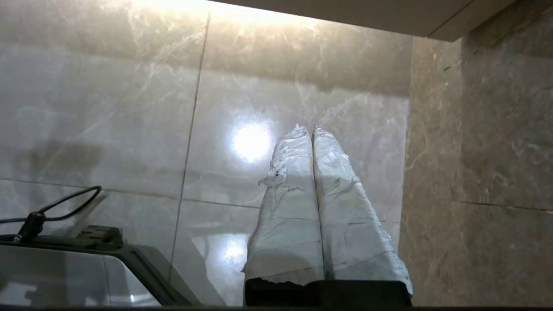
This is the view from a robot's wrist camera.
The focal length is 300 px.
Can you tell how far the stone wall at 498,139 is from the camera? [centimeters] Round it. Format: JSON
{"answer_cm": 51}
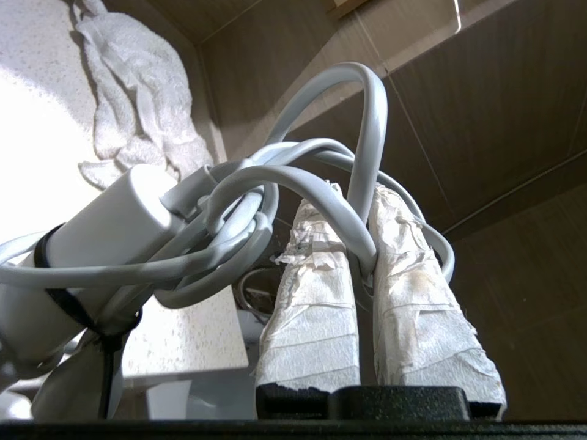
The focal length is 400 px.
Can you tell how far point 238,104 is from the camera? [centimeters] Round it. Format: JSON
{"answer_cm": 64}
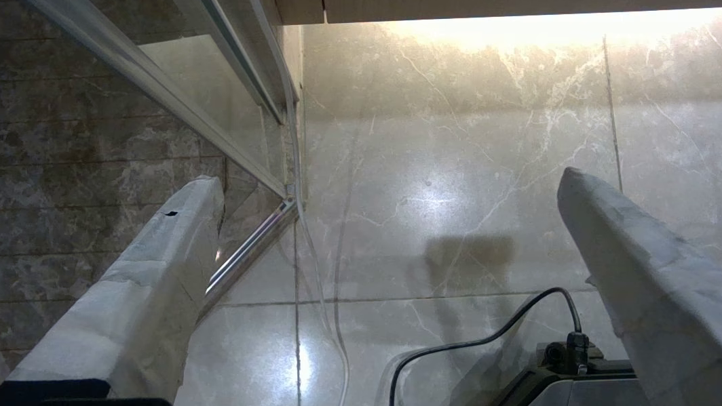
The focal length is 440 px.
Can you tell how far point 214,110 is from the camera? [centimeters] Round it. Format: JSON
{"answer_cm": 38}
